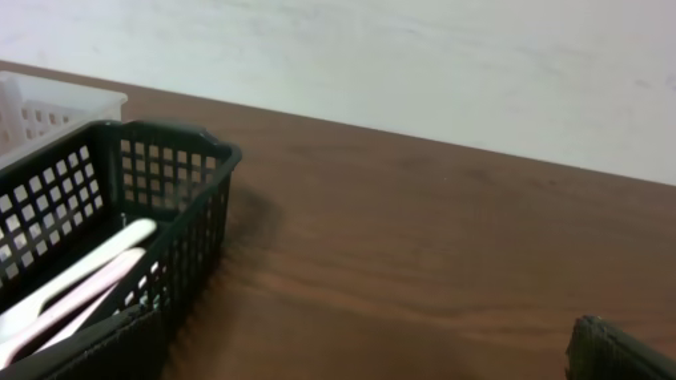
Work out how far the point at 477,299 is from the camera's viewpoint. It's about 0.35 m away.
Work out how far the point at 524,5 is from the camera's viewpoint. It's about 0.50 m away.
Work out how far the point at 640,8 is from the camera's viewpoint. It's about 0.48 m away.
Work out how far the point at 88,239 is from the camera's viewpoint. It's about 0.36 m away.
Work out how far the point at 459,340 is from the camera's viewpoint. It's about 0.31 m away.
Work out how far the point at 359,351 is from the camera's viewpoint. It's about 0.30 m away.
